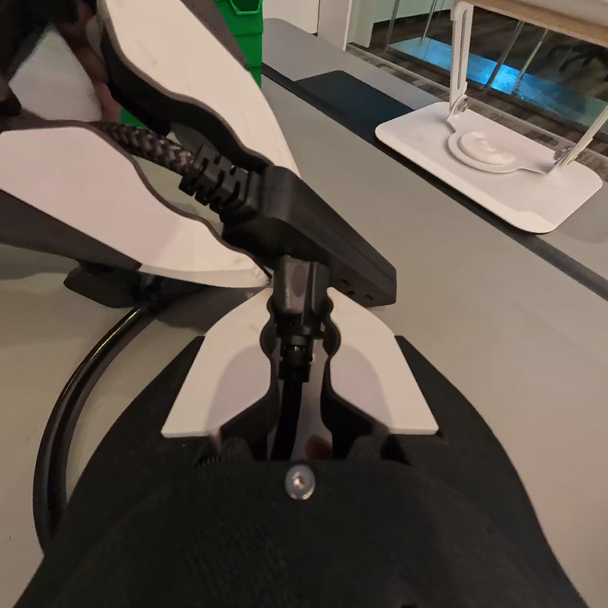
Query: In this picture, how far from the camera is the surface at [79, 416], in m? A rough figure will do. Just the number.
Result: 0.15
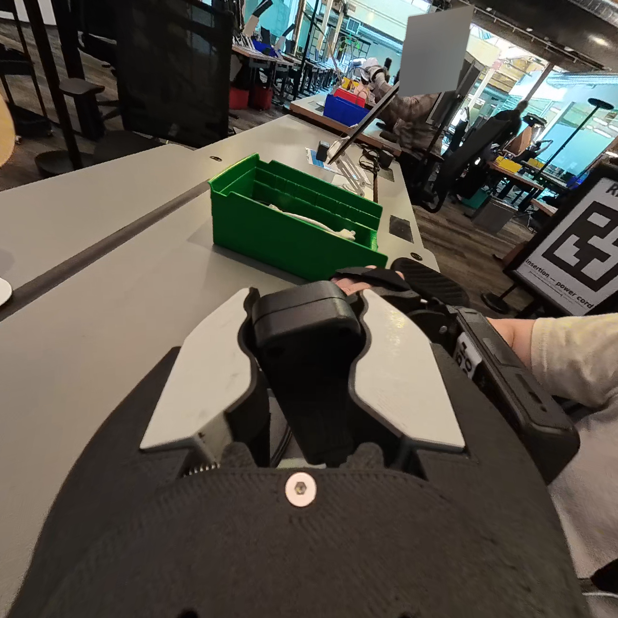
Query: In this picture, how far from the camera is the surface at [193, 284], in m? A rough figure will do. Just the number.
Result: 0.36
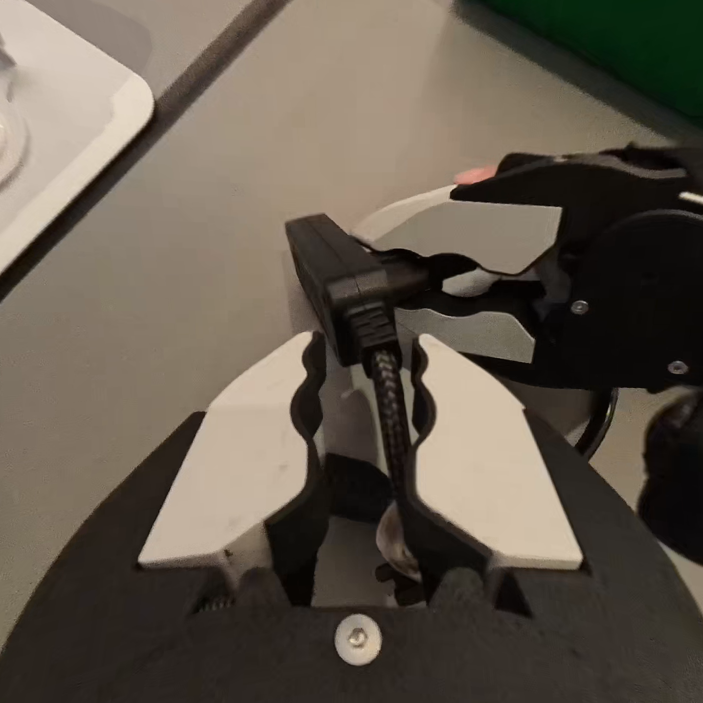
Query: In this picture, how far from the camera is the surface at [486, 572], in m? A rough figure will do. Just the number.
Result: 0.06
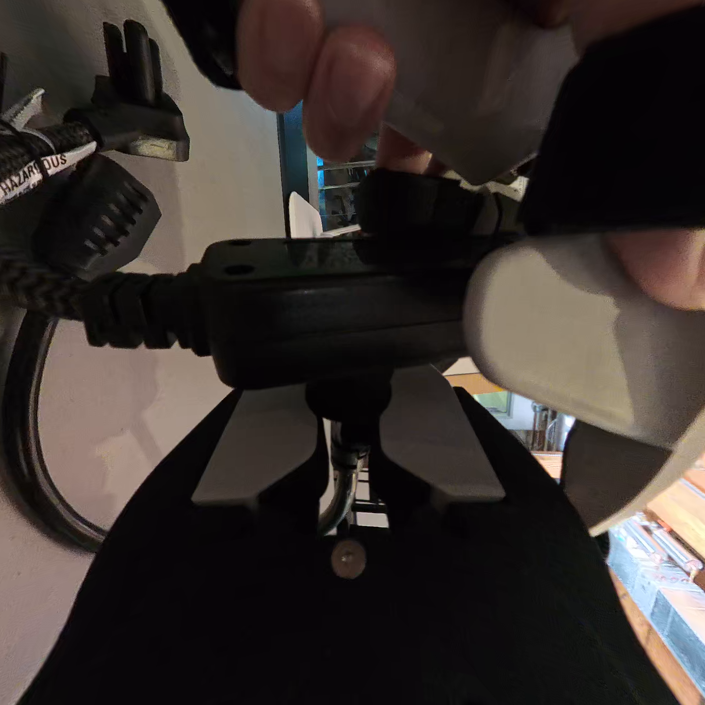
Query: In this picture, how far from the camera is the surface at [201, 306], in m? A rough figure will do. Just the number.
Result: 0.06
